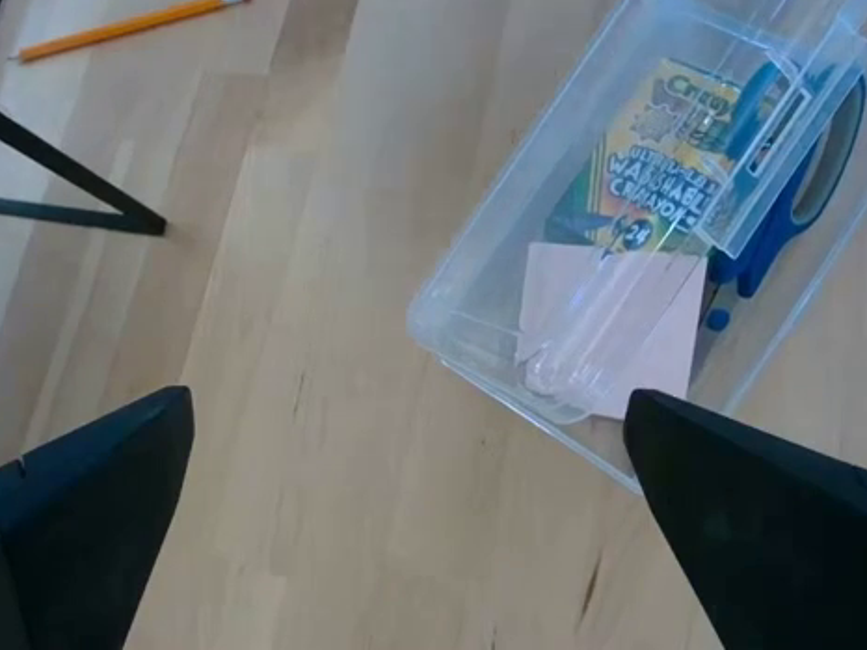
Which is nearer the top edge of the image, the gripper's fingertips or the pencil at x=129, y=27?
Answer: the pencil at x=129, y=27
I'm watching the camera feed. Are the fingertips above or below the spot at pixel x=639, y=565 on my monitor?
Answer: above
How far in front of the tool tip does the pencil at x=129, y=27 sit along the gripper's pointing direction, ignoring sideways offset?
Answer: approximately 36.7 centimetres
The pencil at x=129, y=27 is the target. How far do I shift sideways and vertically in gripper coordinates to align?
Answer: left by 16.7 centimetres / up by 10.5 centimetres
